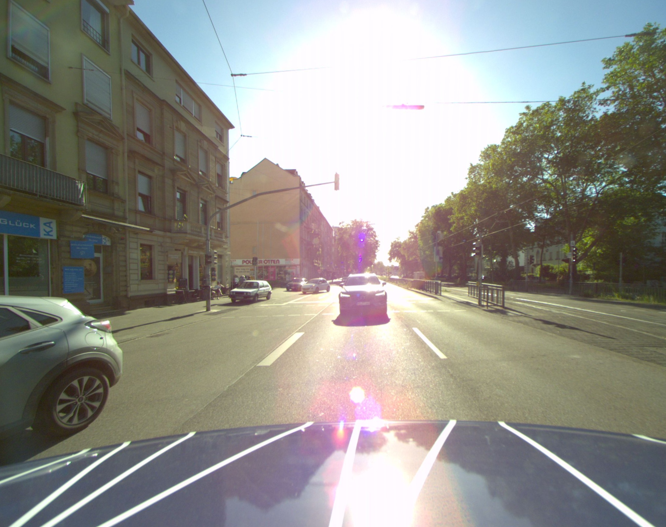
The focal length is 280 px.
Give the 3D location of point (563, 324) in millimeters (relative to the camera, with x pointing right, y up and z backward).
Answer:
(7276, -1896, -7956)

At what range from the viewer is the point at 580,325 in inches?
304

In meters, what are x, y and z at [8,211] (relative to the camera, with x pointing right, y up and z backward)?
(-10.18, 1.59, -9.99)

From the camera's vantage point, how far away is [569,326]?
749 cm

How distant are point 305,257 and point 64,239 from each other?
141 ft

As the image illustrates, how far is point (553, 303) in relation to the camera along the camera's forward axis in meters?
13.6

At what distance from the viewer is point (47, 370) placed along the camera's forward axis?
115 inches

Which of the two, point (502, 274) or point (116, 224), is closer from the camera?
point (116, 224)

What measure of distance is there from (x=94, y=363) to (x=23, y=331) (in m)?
0.67

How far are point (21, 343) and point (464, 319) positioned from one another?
10394mm

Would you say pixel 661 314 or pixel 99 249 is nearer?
pixel 661 314

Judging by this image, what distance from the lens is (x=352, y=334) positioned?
785 cm

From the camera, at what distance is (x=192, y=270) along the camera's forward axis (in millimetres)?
19621

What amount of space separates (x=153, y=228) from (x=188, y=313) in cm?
529

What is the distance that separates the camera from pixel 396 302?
624 inches

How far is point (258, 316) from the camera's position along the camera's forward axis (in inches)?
513

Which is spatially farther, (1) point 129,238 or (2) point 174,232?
(2) point 174,232

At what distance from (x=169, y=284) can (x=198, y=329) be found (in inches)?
318

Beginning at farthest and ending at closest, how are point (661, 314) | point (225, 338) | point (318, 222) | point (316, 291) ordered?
point (318, 222) → point (316, 291) → point (661, 314) → point (225, 338)

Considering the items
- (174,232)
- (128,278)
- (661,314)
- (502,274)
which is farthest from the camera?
(502,274)

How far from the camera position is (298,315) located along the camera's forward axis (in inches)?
501

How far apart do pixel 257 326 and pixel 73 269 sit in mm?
7623

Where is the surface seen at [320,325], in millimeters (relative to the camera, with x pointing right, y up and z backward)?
(-385, -2187, -9662)
